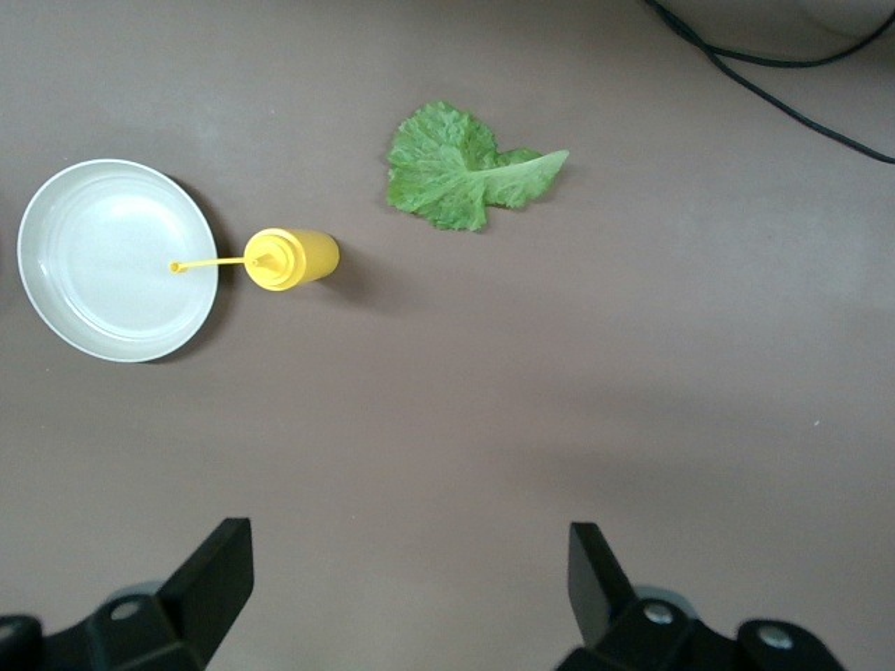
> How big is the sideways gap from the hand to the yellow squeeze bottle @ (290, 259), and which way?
108 mm to the left
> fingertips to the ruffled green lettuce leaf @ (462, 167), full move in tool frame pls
25 mm to the right; 180 mm up; 374 mm forward
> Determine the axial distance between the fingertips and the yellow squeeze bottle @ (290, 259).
257 mm
